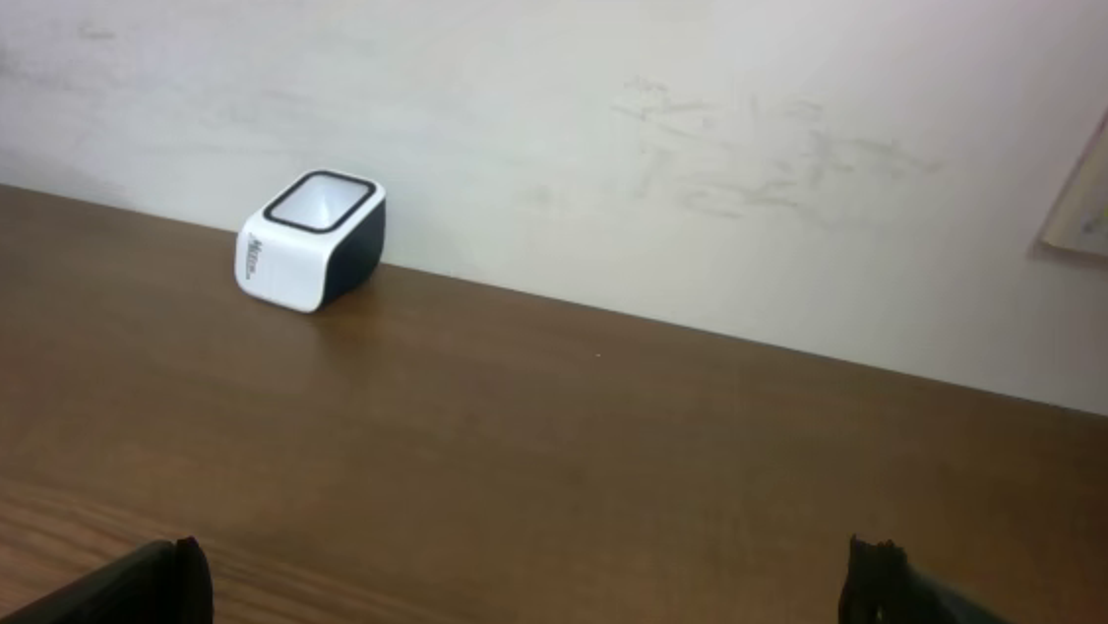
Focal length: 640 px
Is the scanner located at (311, 241) less than 0.062 metres wide? (Y/N)

N

Someone wants to drag the scanner located at (311, 241) to the worktop located at (573, 449). Do they drag it right or left in the picture?

right

Compared to the worktop located at (573, 449), is the scanner located at (311, 241) down or up on screen?

up

